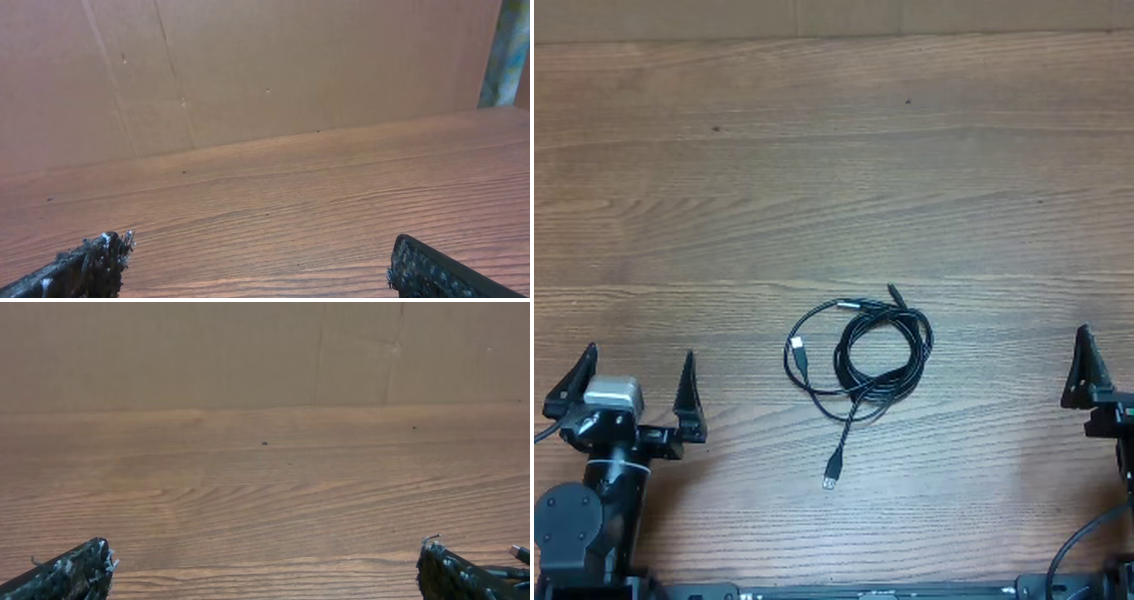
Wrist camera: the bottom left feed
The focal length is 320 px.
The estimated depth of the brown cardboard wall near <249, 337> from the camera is 56.1 cm.
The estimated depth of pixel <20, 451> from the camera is 47.7 cm.
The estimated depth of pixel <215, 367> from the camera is 58.1 cm.
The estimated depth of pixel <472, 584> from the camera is 7.1 cm.
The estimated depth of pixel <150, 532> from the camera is 33.6 cm.
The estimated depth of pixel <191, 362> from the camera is 57.2 cm.
